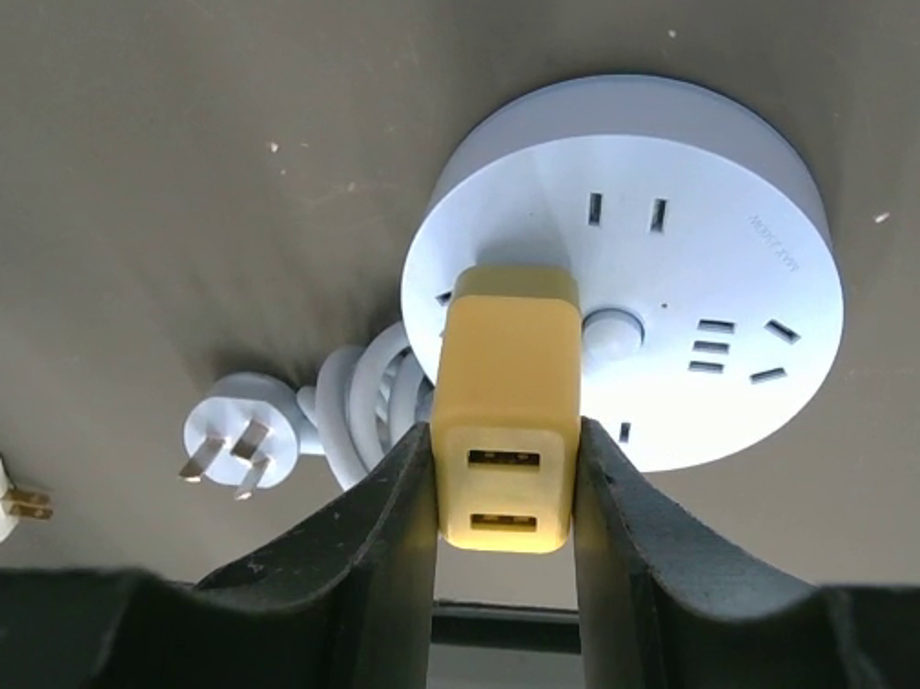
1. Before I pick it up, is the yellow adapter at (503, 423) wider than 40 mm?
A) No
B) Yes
A
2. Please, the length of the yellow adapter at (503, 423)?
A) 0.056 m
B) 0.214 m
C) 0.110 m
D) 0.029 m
A
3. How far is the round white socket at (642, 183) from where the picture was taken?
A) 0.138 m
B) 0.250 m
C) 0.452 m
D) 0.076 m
A
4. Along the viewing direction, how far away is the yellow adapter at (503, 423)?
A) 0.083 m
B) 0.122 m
B
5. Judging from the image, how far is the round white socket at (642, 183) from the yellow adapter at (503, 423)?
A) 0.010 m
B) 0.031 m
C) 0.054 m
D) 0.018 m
C
